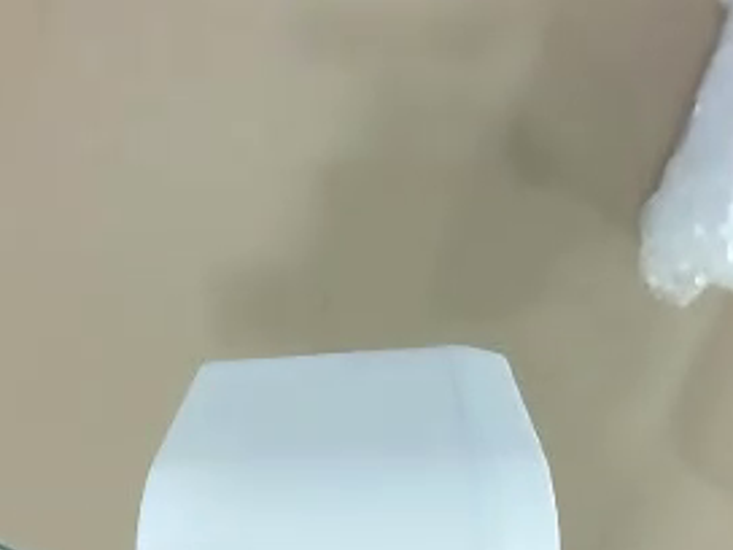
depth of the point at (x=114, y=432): 19 inches
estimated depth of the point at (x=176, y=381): 18 inches
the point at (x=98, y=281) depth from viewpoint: 18 inches
